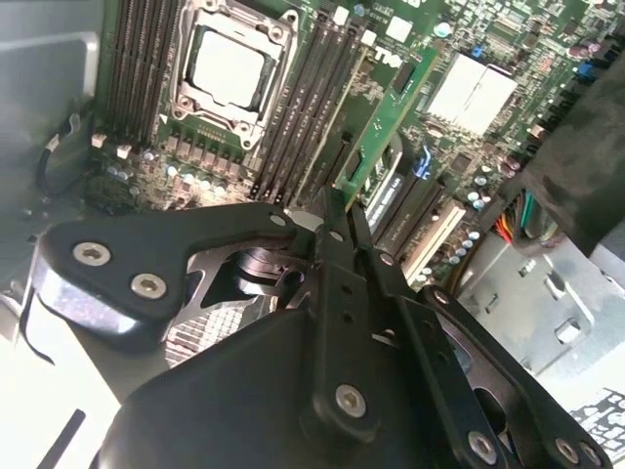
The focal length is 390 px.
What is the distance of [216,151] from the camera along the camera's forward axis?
1.006ft

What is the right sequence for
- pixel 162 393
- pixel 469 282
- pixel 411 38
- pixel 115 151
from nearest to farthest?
1. pixel 162 393
2. pixel 411 38
3. pixel 115 151
4. pixel 469 282

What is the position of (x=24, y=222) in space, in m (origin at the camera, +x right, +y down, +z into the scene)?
(-0.198, -0.006, 0.264)

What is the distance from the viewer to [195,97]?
0.278 meters

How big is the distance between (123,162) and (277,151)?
131 mm

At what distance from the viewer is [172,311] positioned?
7.2cm

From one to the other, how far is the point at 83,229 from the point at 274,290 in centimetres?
5.5

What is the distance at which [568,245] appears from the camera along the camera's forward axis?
0.236 meters

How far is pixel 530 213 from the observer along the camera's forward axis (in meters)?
0.267

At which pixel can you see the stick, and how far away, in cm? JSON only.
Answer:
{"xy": [386, 121], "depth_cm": 16.8}

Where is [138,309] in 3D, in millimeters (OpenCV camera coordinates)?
(-31, 14, 69)

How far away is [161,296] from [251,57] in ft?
0.748

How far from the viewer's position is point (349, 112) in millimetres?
281

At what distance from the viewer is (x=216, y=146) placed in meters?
0.304

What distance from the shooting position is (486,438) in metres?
0.069

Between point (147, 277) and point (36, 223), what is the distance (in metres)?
0.253

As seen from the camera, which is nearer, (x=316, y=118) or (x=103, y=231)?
(x=103, y=231)

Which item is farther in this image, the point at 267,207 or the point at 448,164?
the point at 448,164
